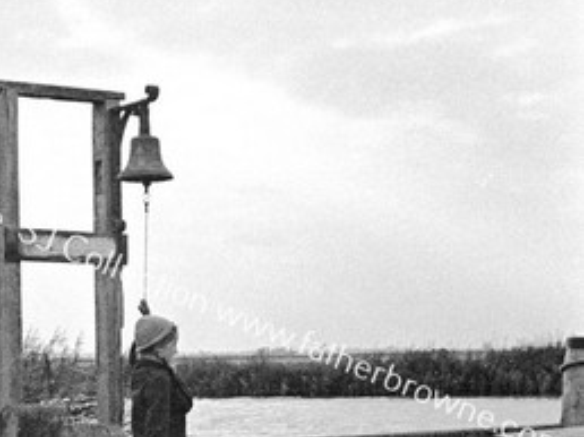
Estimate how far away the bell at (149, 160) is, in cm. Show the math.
Opposite edges: (119, 175), (173, 175)
Actual size ≈ 27.7 cm
Size in the image = 173 - 119 = 54 px
Focal length ≈ 1450 px
Depth = focal length * actual size / size in the image = 1450 * 27.7 / 54 = 743.8 cm
